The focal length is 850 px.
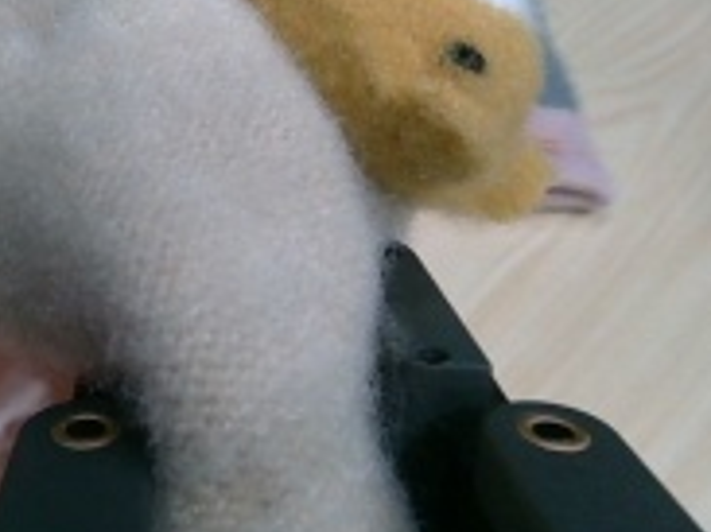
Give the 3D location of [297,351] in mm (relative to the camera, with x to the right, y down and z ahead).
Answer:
(-6, 8, 78)

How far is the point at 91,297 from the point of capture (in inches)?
2.97

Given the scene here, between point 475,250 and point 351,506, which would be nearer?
point 351,506

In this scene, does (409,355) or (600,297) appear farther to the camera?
(600,297)

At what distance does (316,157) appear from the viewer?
0.277 feet

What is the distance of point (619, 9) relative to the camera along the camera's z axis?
1.691 ft

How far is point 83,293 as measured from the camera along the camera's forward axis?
76mm

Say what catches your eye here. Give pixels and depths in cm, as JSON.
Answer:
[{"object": "cream glove", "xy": [91, 168], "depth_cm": 7.4}]

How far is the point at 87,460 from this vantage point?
0.068 metres

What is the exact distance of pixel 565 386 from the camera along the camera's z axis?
330mm

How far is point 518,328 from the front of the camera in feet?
1.109

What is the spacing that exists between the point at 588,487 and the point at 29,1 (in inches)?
2.64

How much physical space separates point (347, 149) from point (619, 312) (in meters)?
0.294

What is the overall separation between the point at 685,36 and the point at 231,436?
0.510 m

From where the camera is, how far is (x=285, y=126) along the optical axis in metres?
0.083

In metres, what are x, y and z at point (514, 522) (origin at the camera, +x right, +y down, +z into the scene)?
(0.012, 0.020, 0.068)

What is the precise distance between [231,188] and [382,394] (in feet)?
0.085

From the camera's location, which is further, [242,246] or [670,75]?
[670,75]
